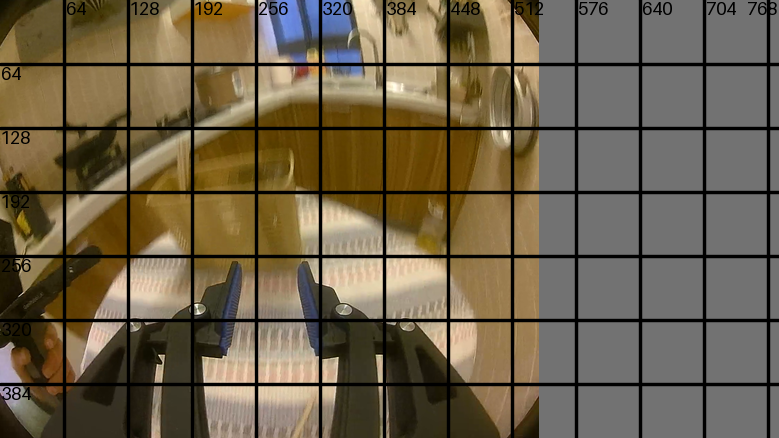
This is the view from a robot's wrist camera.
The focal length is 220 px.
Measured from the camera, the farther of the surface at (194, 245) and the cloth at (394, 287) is the surface at (194, 245).
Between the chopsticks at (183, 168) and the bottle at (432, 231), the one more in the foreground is the chopsticks.
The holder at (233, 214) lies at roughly 9 in from the camera.
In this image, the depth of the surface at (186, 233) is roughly 11 in.
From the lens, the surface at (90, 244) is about 18 in away.
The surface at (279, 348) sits 9 in from the camera.
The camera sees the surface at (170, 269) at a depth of 14 in.
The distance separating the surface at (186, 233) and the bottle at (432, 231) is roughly 49 in.
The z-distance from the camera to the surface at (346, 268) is 11 in.
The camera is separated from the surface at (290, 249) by 11 in.
